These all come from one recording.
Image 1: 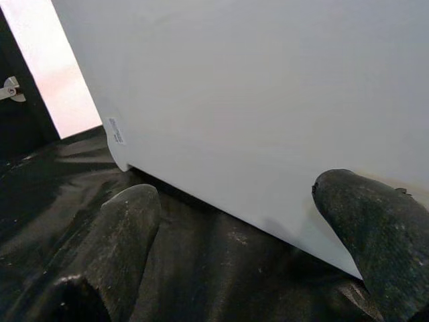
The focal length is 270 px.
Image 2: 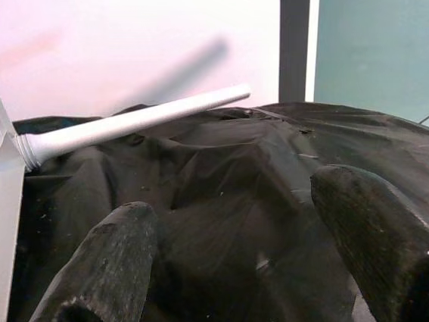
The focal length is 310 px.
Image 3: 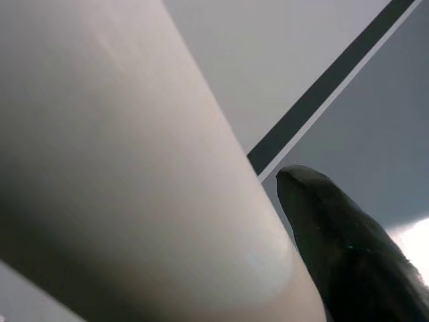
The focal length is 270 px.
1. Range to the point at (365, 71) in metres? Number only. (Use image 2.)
0.849
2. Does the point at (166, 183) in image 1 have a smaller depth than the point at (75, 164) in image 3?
No.
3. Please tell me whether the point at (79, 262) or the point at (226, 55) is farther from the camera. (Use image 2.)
point at (226, 55)
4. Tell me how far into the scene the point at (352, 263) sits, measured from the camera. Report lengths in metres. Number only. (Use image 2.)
0.079
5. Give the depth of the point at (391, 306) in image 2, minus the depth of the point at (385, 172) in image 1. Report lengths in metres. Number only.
-0.046
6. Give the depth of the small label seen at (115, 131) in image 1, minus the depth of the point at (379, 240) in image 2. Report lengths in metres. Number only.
0.256
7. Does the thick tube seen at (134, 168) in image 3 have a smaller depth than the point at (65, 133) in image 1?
Yes.
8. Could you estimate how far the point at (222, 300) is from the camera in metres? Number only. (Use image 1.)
0.165
